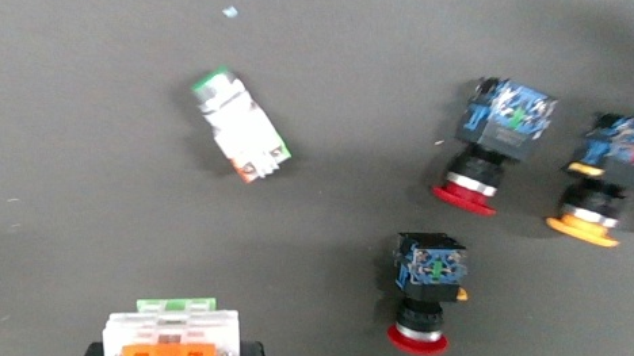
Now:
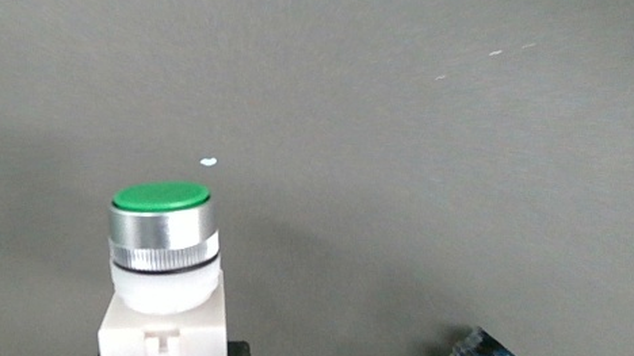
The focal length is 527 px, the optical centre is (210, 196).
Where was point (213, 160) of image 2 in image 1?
[234, 10]
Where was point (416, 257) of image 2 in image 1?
[412, 35]
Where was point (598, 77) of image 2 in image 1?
out of view
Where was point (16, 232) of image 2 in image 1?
[106, 117]
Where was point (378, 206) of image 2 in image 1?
[370, 3]
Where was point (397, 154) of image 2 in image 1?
out of view
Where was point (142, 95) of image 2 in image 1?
out of view
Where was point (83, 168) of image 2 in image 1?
[139, 49]
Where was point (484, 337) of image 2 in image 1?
[484, 81]
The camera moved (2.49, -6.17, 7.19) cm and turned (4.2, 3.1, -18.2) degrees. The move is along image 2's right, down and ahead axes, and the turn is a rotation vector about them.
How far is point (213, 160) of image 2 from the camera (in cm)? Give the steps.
Same point in image 1: (234, 10)
Lens distortion: small
Without the rotation = (234, 10) rotated by (-4.2, -3.1, 18.2) degrees = (255, 64)
Disparity in y = 64 - 160 = -96 px
Pixels from centre = 64 - 196 = -132 px
Depth = (focal length · move down - pixels from centre · move ahead) / disparity = (527 · (-6.17) - (-132) · 7.19) / (-96) = (-3251.59 - (-949.08)) / (-96) = -2302.51 / (-96) = 24.0 cm
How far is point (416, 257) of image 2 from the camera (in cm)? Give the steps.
Same point in image 1: (412, 35)
Lens distortion: small
Without the rotation = (412, 35) rotated by (-4.2, -3.1, 18.2) degrees = (410, 142)
Disparity in y = 142 - 257 = -115 px
Pixels from centre = 142 - 196 = -54 px
Depth = (focal length · move down - pixels from centre · move ahead) / disparity = (527 · (-6.17) - (-54) · 7.19) / (-115) = (-3251.59 - (-388.26)) / (-115) = -2863.33 / (-115) = 24.9 cm
